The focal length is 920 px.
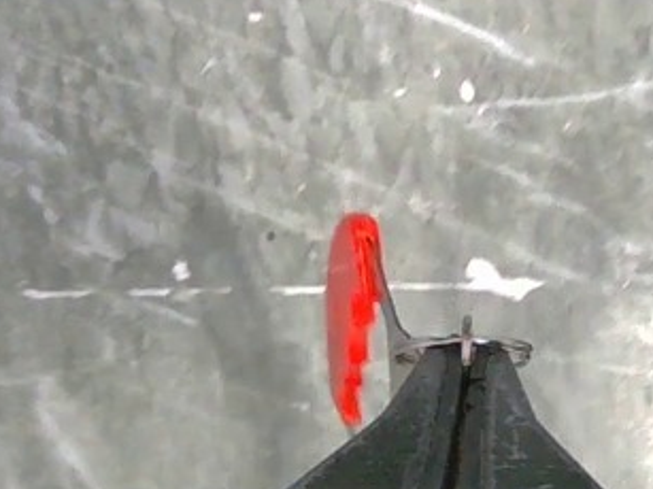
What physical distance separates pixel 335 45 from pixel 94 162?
11.1cm

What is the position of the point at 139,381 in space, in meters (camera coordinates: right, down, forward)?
(-0.075, 0.057, 0.403)

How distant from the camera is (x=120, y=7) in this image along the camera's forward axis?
0.407m

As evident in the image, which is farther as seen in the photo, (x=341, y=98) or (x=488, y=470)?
(x=341, y=98)

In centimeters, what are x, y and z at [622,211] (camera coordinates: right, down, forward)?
(13.1, -1.5, 39.3)

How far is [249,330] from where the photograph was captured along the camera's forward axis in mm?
401

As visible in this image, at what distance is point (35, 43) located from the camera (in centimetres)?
40.9

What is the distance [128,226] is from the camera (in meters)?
0.405

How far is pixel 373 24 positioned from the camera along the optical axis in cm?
40.1

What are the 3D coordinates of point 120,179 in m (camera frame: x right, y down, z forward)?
(-0.083, -0.027, 0.406)

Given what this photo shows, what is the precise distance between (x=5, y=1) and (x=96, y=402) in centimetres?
17.0

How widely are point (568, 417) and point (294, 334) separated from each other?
4.90 inches

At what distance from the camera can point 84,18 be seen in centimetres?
40.8

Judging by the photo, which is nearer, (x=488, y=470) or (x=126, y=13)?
(x=488, y=470)

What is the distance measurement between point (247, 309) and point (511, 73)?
15.2cm

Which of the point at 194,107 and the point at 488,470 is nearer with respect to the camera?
the point at 488,470

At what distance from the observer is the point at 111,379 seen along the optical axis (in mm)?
404

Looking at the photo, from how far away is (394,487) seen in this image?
0.284 ft

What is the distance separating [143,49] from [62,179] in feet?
0.207

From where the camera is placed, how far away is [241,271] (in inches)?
15.82

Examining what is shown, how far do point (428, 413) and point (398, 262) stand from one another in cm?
29.2
